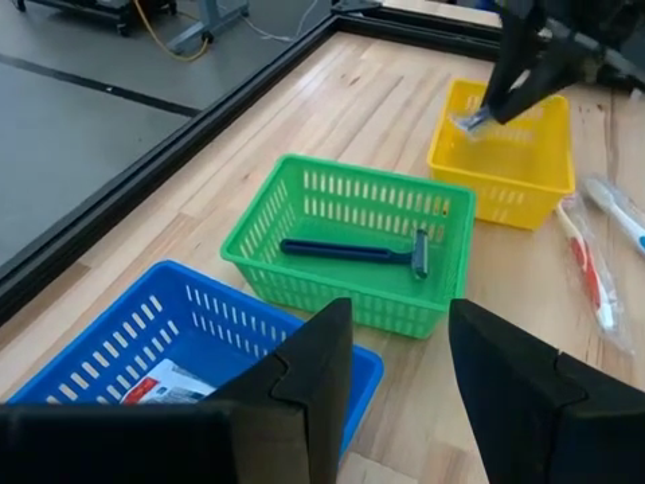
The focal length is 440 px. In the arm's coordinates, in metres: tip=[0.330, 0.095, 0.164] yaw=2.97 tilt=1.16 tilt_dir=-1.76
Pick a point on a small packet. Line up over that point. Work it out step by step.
Small packet: pixel (167, 390)
Spot straight below the gripper: below the image
Gap right in the image ≈ -0.123 m
Gap up in the image ≈ 0.063 m
Image right, in the arm's axes = (cos(yaw), sin(yaw)) = (cos(2.97), sin(2.97)) = (-0.985, 0.171)
Image up, in the arm's axes = (-sin(yaw), cos(yaw)) = (-0.171, -0.985)
Move = gap right × image right + gap up × image up = -0.123 × (-0.985, 0.171) + 0.063 × (-0.171, -0.985) = (0.110, -0.083) m
Target = tip + move = (0.330, 0.095) + (0.110, -0.083) = (0.440, 0.012) m
Length of the move = √(0.110² + (-0.083)²) = 0.138 m
Lined up before moving (within 0.02 m)? 0.138 ≥ 0.02, so no
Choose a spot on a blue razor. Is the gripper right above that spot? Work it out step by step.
Blue razor: pixel (354, 252)
Spot straight below the gripper: below the image
Gap right in the image ≈ -0.013 m
Gap up in the image ≈ 0.175 m
Image right, in the arm's axes = (cos(yaw), sin(yaw)) = (cos(2.97), sin(2.97)) = (-0.985, 0.171)
Image up, in the arm's axes = (-sin(yaw), cos(yaw)) = (-0.171, -0.985)
Move = gap right × image right + gap up × image up = -0.013 × (-0.985, 0.171) + 0.175 × (-0.171, -0.985) = (-0.017, -0.175) m
Target = tip + move = (0.330, 0.095) + (-0.017, -0.175) = (0.313, -0.080) m
Length of the move = √((-0.017)² + (-0.175)²) = 0.176 m
Lined up (within 0.02 m)? 0.176 ≥ 0.02, so no
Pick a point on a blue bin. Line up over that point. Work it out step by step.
Blue bin: pixel (132, 356)
Spot straight below the gripper: below the image
Gap right in the image ≈ -0.143 m
Gap up in the image ≈ 0.076 m
Image right, in the arm's axes = (cos(yaw), sin(yaw)) = (cos(2.97), sin(2.97)) = (-0.985, 0.171)
Image up, in the arm's axes = (-sin(yaw), cos(yaw)) = (-0.171, -0.985)
Move = gap right × image right + gap up × image up = -0.143 × (-0.985, 0.171) + 0.076 × (-0.171, -0.985) = (0.128, -0.099) m
Target = tip + move = (0.330, 0.095) + (0.128, -0.099) = (0.458, -0.004) m
Length of the move = √(0.128² + (-0.099)²) = 0.162 m
Lined up before moving (within 0.02 m)? 0.162 ≥ 0.02, so no
